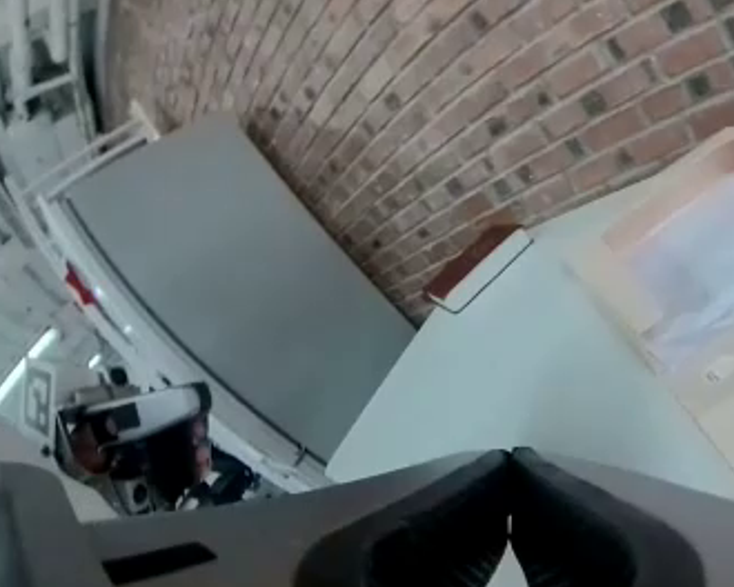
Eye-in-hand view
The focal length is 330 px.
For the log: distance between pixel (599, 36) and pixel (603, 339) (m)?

0.532 m.

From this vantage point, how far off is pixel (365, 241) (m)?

1.168 m.

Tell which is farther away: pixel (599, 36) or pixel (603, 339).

Pixel (599, 36).

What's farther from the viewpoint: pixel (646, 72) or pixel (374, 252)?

Pixel (374, 252).

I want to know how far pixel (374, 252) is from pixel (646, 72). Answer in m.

0.942 m.

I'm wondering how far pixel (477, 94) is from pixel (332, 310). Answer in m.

0.731 m.

